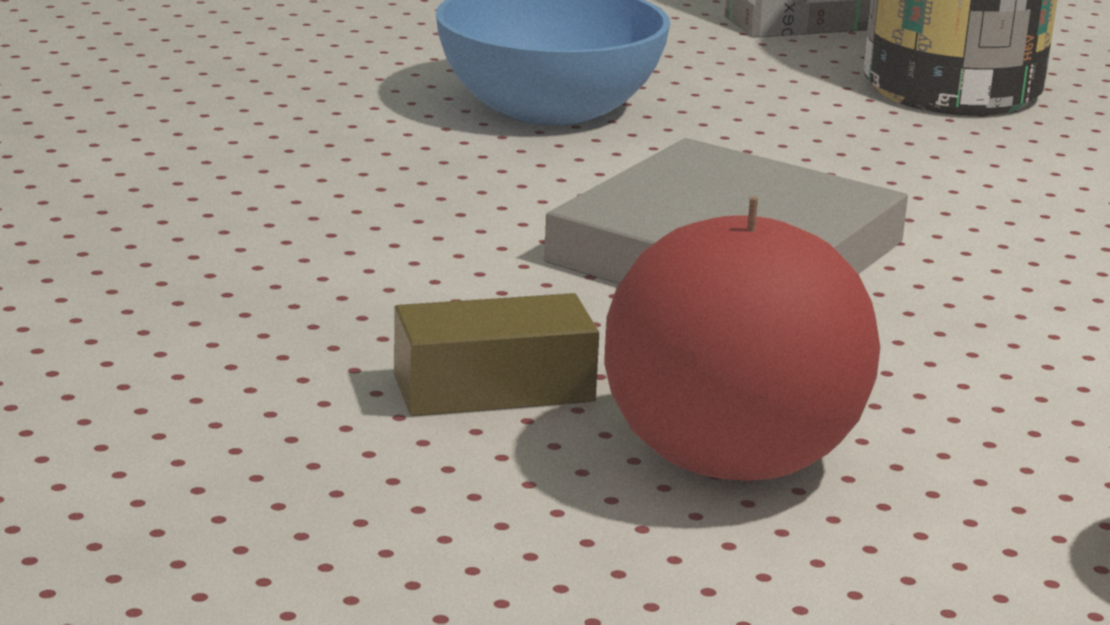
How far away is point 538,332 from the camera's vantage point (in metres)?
0.65

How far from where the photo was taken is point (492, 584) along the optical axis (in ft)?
1.85

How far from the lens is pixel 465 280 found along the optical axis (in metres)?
0.75

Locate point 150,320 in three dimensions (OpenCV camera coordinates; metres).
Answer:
(-0.140, 0.003, 0.708)

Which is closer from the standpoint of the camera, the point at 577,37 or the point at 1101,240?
the point at 1101,240

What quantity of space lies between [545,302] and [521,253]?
105 millimetres

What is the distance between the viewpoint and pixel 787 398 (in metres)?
0.58

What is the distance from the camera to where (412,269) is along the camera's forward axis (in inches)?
29.80

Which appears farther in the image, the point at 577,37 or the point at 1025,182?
the point at 577,37

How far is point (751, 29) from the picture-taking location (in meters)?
1.03

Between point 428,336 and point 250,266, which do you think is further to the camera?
point 250,266

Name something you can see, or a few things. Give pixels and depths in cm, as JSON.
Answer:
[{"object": "bowl", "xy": [552, 72], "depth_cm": 86.6}]

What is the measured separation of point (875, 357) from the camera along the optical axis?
1.981 feet

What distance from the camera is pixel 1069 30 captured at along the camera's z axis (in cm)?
107.0

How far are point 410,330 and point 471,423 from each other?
0.04 metres

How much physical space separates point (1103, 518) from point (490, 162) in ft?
1.11

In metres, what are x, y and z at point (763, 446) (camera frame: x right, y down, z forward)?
(0.060, 0.038, 0.590)

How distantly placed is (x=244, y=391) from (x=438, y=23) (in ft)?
0.93
